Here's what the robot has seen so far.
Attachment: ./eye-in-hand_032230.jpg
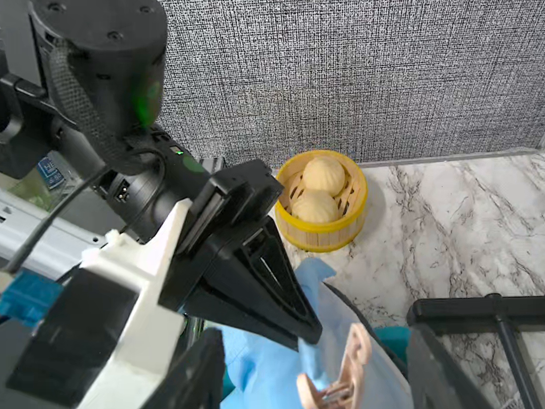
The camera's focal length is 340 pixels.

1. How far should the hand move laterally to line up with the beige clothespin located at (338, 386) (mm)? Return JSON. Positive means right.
{"right_mm": 9}
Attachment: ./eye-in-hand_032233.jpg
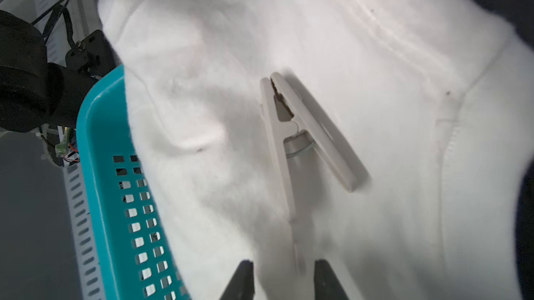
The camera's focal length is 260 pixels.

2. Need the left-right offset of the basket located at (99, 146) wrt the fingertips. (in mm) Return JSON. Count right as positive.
{"right_mm": -143}
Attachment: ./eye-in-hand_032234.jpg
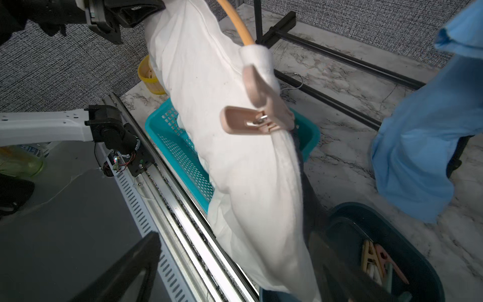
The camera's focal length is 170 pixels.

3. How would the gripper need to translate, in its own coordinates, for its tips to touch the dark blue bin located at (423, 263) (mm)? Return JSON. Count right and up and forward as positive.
{"right_mm": 278, "up_mm": -168, "forward_mm": 91}
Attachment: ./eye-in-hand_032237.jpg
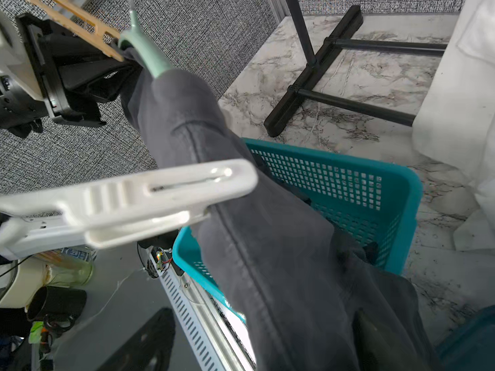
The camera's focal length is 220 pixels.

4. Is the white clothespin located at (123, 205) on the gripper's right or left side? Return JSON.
{"answer": "left"}
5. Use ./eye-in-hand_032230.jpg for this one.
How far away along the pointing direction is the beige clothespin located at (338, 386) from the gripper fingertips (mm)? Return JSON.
{"answer_mm": 36}
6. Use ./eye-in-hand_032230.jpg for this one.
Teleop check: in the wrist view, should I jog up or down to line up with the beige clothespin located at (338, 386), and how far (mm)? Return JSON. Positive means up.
{"up_mm": -76}
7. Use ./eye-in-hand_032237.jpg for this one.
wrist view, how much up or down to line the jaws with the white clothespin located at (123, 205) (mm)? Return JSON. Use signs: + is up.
{"up_mm": 56}
